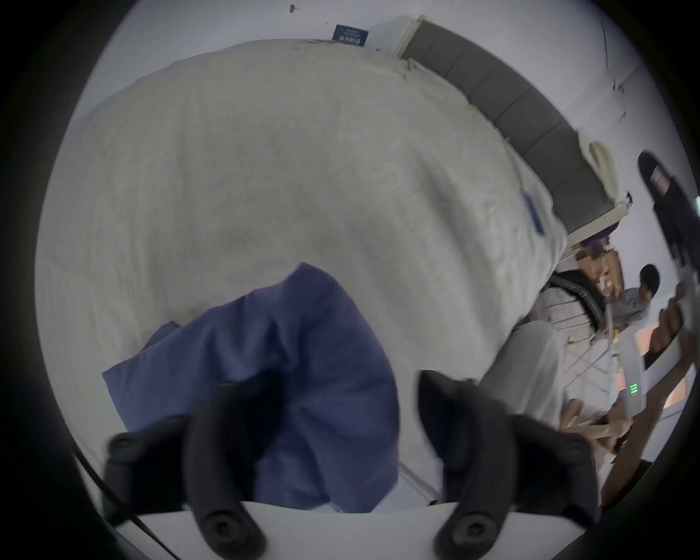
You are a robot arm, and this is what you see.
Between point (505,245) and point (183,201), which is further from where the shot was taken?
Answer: point (505,245)
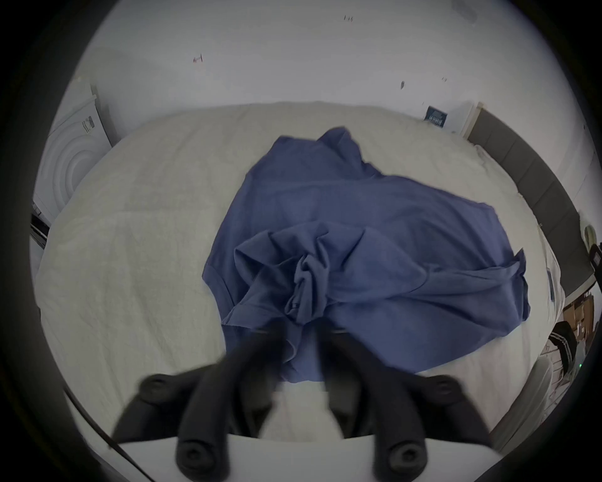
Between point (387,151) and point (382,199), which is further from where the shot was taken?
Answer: point (387,151)
